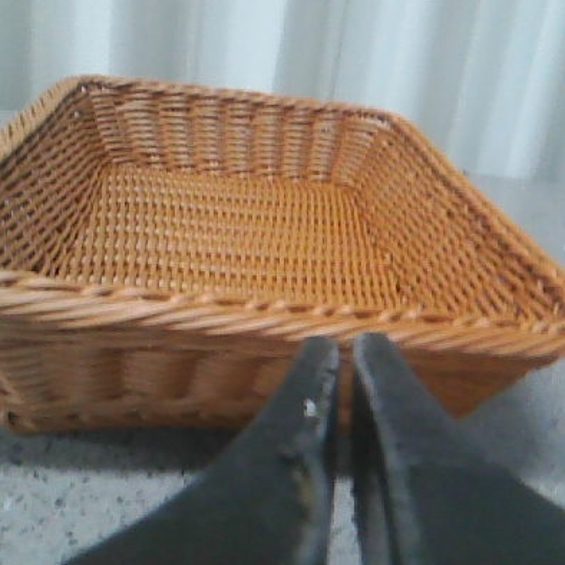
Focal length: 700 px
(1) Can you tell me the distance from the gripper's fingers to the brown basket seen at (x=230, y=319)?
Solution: 9.3 cm.
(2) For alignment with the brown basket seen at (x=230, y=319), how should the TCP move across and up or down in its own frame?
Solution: 3.1 cm to the left and 2.7 cm down.
